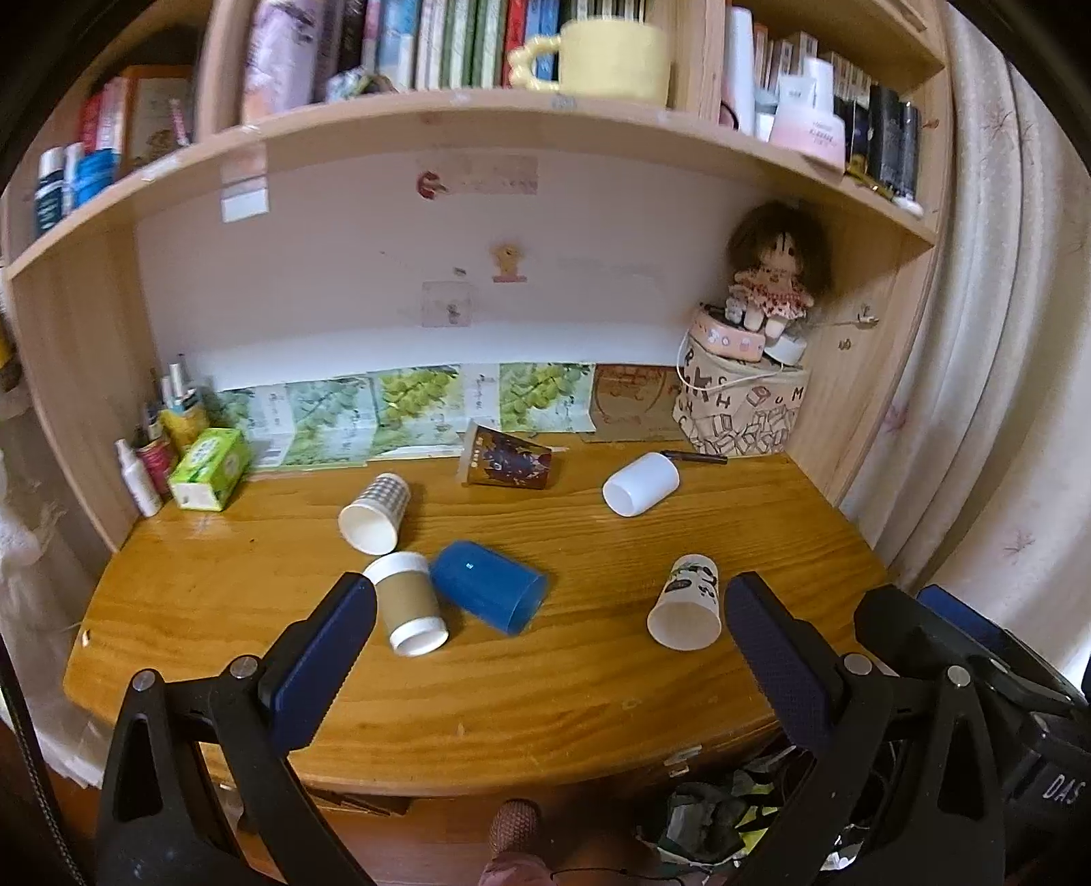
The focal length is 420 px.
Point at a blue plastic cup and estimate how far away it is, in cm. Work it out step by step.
Location: (490, 585)
Edges: (435, 559), (537, 610)
Size in the image = √((537 - 435)² + (610 - 559)²) = 114 px
Actual size ≈ 11.1 cm
Distance from the camera = focal length × actual size / size in the image = 420 × 11.1 / 114 = 40.9 cm
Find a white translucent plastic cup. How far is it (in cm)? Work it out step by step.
Location: (641, 484)
Edges: (628, 465), (653, 505)
Size in the image = √((653 - 628)² + (505 - 465)²) = 47 px
Actual size ≈ 6.1 cm
Distance from the camera = focal length × actual size / size in the image = 420 × 6.1 / 47 = 54.5 cm
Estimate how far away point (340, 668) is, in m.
0.085
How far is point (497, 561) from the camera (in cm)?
39.9
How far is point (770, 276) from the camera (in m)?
0.540
